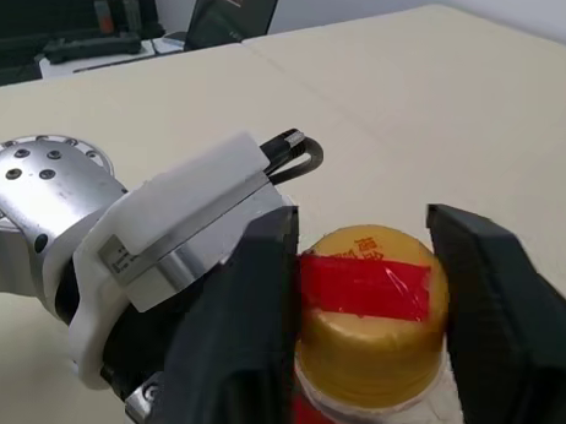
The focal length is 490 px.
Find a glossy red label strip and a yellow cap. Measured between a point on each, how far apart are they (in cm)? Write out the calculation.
Glossy red label strip: pixel (338, 284), depth ≈ 8.4 cm
Yellow cap: pixel (368, 362), depth ≈ 8.0 cm
Offset across the image ≈ 1.3 cm
Depth offset = 8.4 - 8.0 = 0.4 cm
Straight-line distance = √(offset across the image² + depth offset²) = √(1.3² + 0.4²) = 1.4 cm
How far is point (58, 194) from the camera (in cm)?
19.1
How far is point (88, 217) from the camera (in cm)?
18.4
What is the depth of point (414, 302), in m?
0.081
